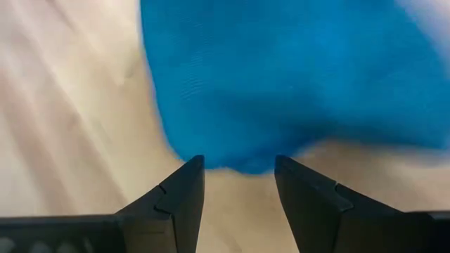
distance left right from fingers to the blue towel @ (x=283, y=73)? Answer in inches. right: 0.9 inches
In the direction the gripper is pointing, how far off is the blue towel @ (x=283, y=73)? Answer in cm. roughly 3.6 centimeters
